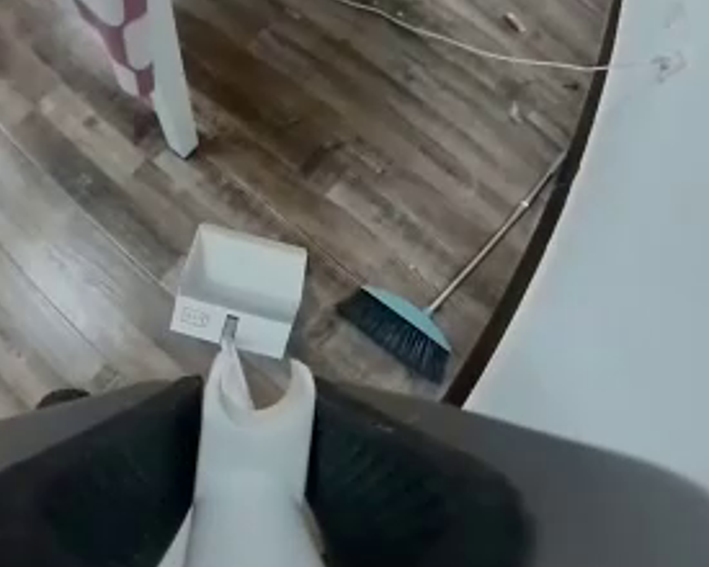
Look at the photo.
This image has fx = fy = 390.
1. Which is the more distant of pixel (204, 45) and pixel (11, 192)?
pixel (204, 45)
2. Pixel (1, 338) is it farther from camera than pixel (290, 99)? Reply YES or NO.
NO
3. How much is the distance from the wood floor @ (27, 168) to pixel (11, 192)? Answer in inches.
2.7
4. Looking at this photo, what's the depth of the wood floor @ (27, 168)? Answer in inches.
26.4
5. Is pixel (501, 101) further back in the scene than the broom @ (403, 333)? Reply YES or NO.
YES
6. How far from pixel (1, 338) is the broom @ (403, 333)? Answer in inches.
34.9
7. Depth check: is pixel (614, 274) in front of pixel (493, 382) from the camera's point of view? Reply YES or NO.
YES
